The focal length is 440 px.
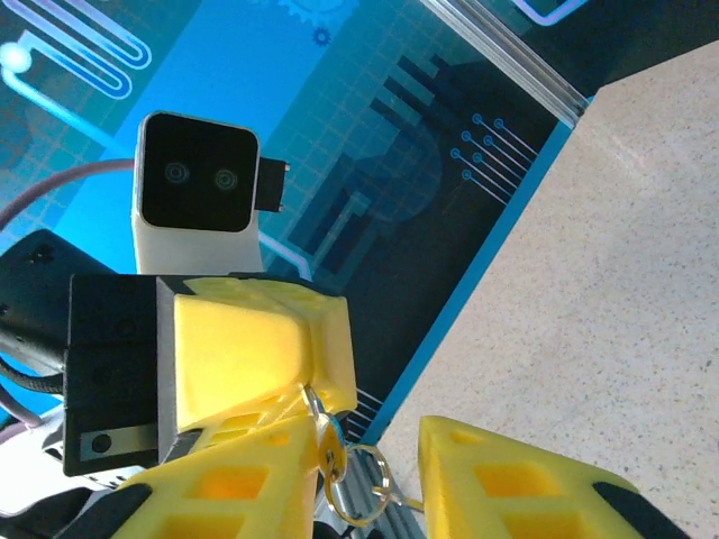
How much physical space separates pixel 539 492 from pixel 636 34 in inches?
29.32

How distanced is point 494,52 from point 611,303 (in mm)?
514

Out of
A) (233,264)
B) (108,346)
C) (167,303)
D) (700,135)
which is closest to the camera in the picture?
(167,303)

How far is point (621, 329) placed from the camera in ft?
1.404

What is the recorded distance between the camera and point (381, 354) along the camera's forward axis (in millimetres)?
791

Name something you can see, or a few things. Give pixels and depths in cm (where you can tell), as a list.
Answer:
- ring (364,491)
- small key (328,441): 8.9 cm

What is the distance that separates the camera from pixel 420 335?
80.4 cm

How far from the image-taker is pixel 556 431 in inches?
16.78

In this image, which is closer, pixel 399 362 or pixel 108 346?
pixel 108 346

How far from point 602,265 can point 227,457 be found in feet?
1.713

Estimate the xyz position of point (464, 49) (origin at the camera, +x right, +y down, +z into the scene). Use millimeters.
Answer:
(181, -392, 763)

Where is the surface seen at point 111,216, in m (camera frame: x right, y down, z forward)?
(-0.381, -0.088, 0.667)

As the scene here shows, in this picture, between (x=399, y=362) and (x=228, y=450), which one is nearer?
(x=228, y=450)

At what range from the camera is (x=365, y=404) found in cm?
79.3

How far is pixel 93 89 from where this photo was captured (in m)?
0.650

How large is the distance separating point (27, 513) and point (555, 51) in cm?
92.1

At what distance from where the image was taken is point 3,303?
195 millimetres

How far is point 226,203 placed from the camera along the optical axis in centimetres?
17.6
